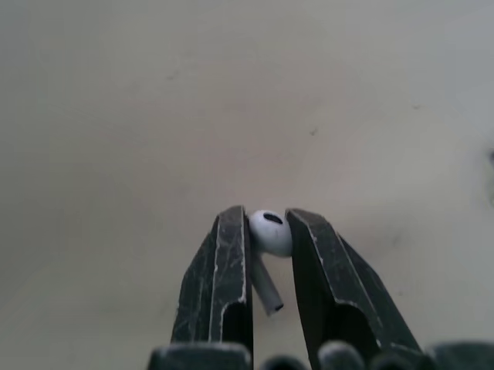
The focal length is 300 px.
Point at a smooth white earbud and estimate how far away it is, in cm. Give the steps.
Position in the image: (270, 227)
Endpoints: (270, 211), (270, 253)
Apparent size = 253 − 211 = 42 px
Physical size ≈ 1.3 cm
Depth = focal length × physical size ÷ apparent size = 300 × 1.3 ÷ 42 = 9.3 cm
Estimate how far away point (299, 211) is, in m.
0.092
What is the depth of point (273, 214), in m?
0.094
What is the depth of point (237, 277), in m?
0.063
